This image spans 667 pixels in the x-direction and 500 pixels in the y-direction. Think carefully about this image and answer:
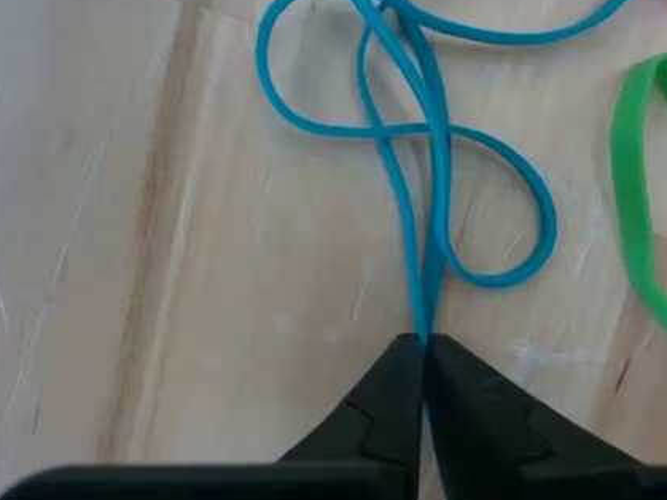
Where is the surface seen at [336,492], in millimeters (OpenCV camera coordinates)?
(0, 16, 34)

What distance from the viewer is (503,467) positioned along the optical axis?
0.192 feet

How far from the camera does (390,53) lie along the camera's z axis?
4.14 inches

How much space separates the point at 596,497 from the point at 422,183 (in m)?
0.079

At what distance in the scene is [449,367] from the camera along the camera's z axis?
8.6cm

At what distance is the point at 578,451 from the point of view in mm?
57

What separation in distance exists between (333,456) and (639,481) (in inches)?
1.33

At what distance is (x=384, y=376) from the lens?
0.270 ft

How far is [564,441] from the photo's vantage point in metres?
0.060

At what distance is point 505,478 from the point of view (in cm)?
5.8

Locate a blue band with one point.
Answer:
(421, 215)

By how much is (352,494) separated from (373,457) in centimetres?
2.5

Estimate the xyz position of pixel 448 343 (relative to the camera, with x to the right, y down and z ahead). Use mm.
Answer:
(22, 18, 98)

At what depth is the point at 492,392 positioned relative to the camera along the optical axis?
75 mm
